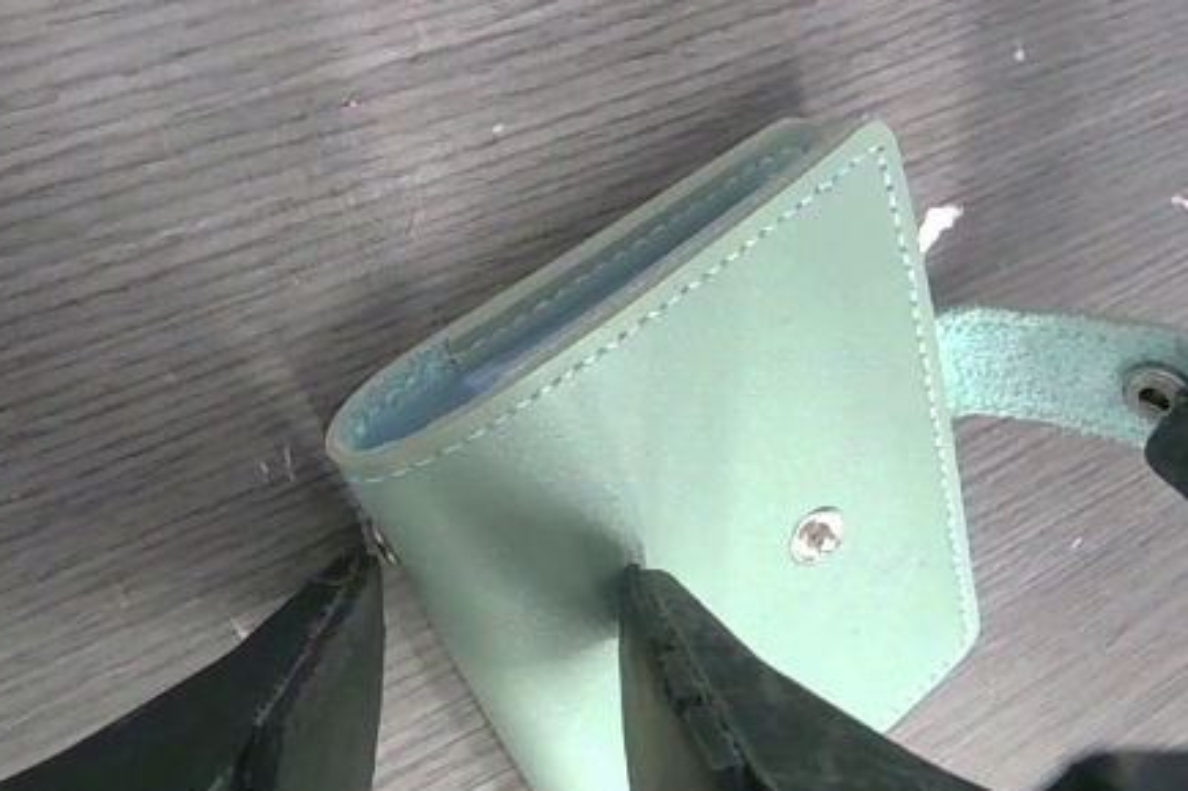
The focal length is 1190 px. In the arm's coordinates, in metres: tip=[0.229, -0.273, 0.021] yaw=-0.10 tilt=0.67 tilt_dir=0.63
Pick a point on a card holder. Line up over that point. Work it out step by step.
Card holder: at (672, 417)
Spot straight below the gripper: (489, 586)
Offset right in the image ≈ 0.020 m
Offset up in the image ≈ 0.023 m
Image right, in the arm's axes = (cos(yaw), sin(yaw)) = (cos(-0.10), sin(-0.10)) = (0.995, -0.100)
Image up, in the arm's axes = (-sin(yaw), cos(yaw)) = (0.100, 0.995)
Move = offset right * image right + offset up * image up = 0.020 * (0.995, -0.100) + 0.023 * (0.100, 0.995) = (0.022, 0.021) m
New position = tip + move = (0.229, -0.273) + (0.022, 0.021) = (0.251, -0.252) m
Distance to move = sqrt(0.022^2 + 0.021^2) = 0.030 m
Lined up before the move (within 0.02 m)? 0.030 >= 0.02, so no
